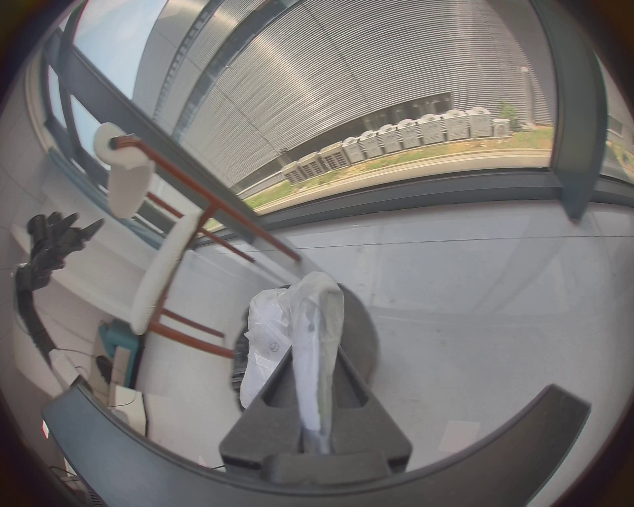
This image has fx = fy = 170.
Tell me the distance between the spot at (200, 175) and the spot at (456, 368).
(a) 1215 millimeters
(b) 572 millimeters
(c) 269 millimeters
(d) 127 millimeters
(a) 1215 millimeters
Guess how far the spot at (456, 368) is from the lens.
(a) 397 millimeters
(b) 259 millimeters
(b) 259 millimeters
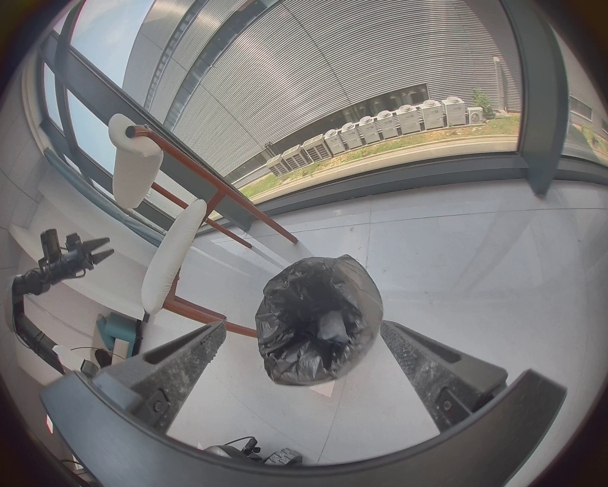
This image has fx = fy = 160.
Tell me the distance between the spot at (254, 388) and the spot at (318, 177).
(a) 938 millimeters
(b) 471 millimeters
(a) 938 millimeters
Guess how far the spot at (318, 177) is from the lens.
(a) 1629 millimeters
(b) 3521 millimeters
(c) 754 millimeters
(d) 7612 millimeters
(c) 754 millimeters
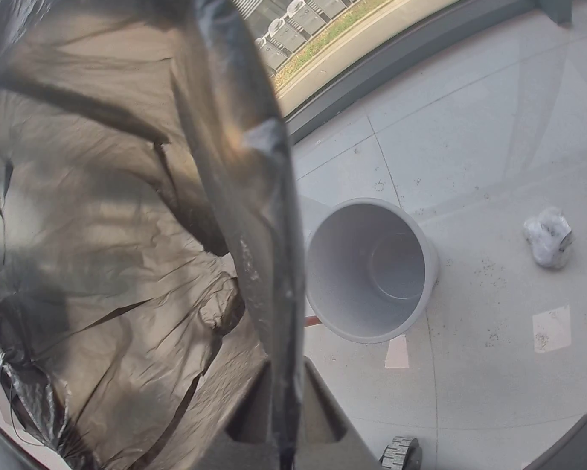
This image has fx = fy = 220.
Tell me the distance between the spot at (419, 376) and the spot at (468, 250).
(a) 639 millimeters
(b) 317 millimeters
(b) 317 millimeters
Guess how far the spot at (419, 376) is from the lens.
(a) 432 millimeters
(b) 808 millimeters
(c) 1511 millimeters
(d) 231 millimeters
(a) 432 millimeters
